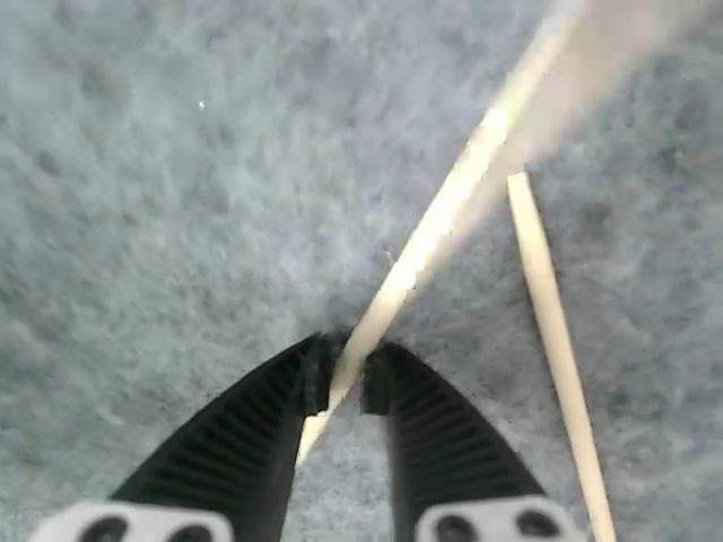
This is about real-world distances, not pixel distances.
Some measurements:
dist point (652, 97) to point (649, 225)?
Approximately 2.4 cm.

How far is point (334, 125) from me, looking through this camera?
Approximately 9.2 cm.

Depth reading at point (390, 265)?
Approximately 10.5 cm.

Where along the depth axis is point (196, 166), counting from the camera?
Approximately 9.6 cm.

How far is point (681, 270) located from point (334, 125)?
Approximately 7.6 cm.

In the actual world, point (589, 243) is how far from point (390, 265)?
Approximately 4.0 cm.

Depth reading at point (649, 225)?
Approximately 10.1 cm.

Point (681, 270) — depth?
Approximately 10.5 cm.

